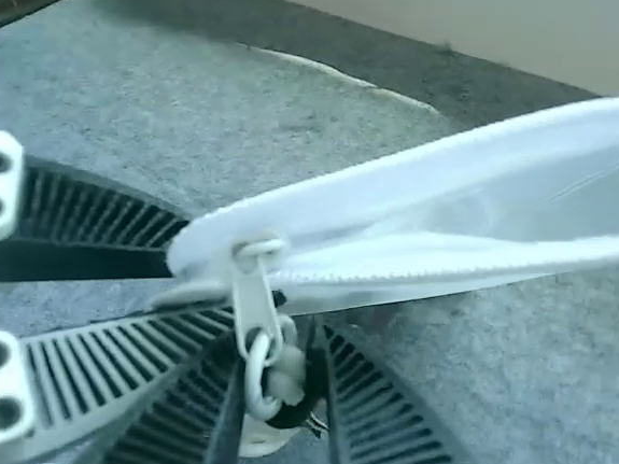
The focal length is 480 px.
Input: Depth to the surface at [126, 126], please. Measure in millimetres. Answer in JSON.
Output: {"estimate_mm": 383}
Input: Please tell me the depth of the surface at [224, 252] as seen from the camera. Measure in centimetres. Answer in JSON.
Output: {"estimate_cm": 11.7}
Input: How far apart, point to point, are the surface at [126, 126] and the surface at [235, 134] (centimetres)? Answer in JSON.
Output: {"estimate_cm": 8.8}
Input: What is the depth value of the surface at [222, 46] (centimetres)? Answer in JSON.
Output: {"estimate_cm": 44.4}
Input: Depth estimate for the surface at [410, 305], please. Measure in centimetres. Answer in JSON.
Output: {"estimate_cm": 27.4}
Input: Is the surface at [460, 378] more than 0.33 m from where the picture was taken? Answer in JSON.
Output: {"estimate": false}
